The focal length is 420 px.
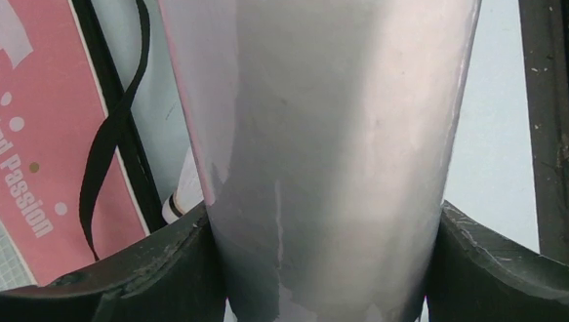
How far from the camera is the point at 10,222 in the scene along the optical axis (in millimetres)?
359

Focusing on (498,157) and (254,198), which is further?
(498,157)

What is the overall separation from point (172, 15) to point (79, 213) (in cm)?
31.5

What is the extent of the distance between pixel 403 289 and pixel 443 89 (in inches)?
2.01

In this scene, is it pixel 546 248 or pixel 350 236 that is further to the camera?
pixel 546 248

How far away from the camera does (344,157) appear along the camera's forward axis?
7.1 centimetres

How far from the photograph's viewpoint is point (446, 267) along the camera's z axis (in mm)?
102

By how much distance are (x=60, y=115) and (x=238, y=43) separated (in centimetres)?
33.7

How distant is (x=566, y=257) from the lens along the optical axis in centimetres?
27.5

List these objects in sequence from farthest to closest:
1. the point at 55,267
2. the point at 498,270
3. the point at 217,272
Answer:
the point at 55,267 > the point at 217,272 > the point at 498,270

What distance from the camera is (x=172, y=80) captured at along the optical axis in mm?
357

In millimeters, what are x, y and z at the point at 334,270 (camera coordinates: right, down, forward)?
(11, 23, 87)

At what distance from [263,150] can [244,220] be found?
20 mm

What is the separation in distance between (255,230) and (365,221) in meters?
0.023

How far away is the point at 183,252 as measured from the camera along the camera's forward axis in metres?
0.095

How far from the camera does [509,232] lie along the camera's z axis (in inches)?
11.16

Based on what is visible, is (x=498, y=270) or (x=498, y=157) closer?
(x=498, y=270)

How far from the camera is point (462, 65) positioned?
70 millimetres

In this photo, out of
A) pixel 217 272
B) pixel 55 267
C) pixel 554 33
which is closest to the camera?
pixel 217 272

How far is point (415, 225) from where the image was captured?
0.280 ft

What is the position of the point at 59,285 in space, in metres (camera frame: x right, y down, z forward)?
(-0.037, 0.021, 0.075)

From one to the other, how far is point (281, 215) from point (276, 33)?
35 mm

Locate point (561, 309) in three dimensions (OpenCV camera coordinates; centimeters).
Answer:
(3.5, 1.9, 5.0)
